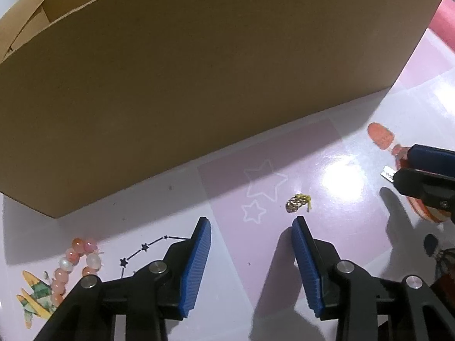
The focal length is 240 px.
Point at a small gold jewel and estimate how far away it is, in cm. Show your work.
Pixel: (299, 203)
Opposite edges: (285, 204), (311, 201)
Apparent span = √((311 − 285)² + (204 − 201)²) = 26 px
True span ≈ 1.5 cm
Distance = focal length × true span / apparent span = 240 × 1.5 / 26 = 13.8 cm
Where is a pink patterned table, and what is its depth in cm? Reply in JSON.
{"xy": [332, 147], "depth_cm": 15.0}
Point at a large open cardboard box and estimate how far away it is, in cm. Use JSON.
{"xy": [189, 74], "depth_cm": 8.3}
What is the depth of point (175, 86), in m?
0.086
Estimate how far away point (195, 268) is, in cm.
8.6
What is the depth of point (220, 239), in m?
0.124
